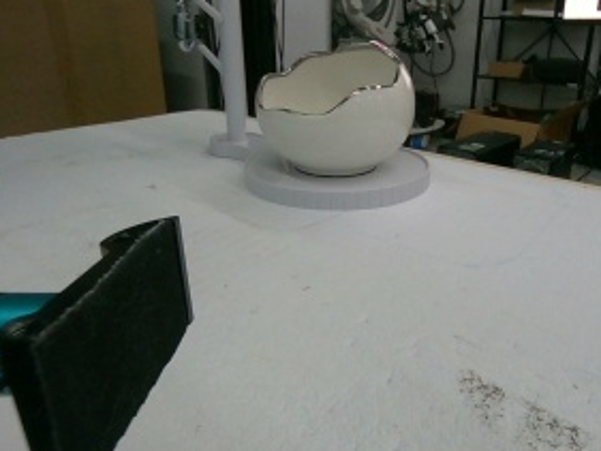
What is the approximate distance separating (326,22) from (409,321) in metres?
2.716

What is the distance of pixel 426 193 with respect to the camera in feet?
1.258

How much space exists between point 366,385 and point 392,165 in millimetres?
262

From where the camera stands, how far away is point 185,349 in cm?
21.3

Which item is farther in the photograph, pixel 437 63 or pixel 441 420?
pixel 437 63

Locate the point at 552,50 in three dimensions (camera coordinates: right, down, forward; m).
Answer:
(1.700, -1.187, 2.917)

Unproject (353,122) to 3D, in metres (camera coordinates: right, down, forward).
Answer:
(0.040, -0.077, 0.343)

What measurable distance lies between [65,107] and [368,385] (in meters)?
2.080

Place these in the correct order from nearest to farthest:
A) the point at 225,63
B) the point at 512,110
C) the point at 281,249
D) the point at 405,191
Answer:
the point at 281,249
the point at 405,191
the point at 225,63
the point at 512,110

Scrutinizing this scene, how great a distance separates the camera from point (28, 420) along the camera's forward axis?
0.056 m

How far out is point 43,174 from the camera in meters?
0.468

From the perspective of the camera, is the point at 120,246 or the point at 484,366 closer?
the point at 120,246

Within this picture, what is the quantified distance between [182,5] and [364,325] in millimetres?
371

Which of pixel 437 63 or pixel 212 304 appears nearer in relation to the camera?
pixel 212 304

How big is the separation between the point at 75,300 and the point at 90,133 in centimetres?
62.4

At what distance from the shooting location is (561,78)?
2693mm

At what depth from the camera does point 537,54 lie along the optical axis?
300.1 cm

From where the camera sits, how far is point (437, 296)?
24.1 centimetres

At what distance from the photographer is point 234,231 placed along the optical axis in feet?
1.071

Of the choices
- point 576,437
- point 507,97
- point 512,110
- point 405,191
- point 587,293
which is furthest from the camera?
point 507,97

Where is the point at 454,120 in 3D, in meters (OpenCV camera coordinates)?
(1.150, -0.783, 3.342)

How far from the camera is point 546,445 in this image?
15.2cm

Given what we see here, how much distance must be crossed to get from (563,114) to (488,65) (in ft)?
3.176
